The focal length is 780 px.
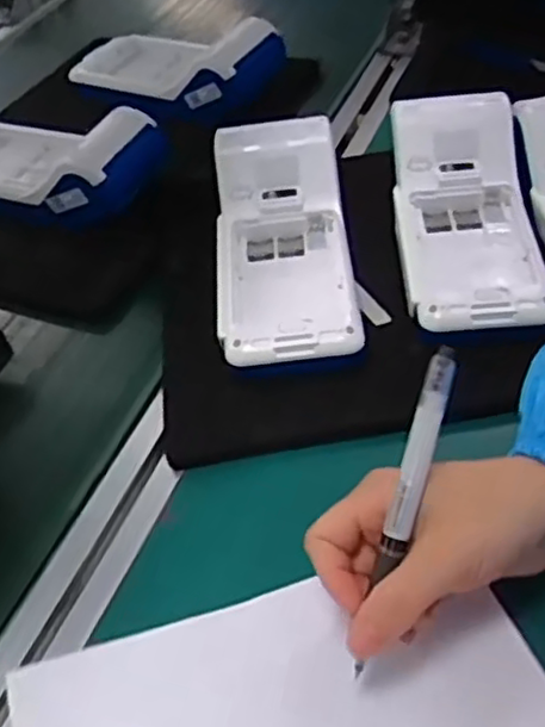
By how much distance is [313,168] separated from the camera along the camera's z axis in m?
0.496

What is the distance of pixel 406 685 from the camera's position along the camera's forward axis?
32.5 cm

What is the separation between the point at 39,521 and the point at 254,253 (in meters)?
0.206

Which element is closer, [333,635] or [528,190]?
[333,635]

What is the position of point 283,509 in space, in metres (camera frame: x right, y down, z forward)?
(0.006, 0.075, 0.403)

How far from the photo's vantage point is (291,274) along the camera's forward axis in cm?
47.8

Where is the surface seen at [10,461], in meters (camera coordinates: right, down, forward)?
(-0.153, 0.057, 0.462)

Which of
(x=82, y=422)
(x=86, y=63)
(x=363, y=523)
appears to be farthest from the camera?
(x=86, y=63)

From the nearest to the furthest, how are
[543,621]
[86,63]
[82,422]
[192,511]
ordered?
1. [543,621]
2. [192,511]
3. [82,422]
4. [86,63]

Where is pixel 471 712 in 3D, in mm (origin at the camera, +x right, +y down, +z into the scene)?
(81, 141, 314)

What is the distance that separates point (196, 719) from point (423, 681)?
0.096m

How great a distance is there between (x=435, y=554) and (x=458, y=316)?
0.531 feet

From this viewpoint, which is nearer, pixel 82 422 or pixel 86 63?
pixel 82 422

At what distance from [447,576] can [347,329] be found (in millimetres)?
161

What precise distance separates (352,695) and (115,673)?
10.0cm

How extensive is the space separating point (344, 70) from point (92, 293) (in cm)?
34.5

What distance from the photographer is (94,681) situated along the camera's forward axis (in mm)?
328

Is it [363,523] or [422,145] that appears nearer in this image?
[363,523]

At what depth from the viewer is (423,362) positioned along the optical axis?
0.437 meters

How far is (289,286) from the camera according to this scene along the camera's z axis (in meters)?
0.464

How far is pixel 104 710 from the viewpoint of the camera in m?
0.323

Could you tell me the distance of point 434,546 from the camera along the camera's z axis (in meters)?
0.301

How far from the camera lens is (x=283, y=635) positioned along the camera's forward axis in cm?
34.4
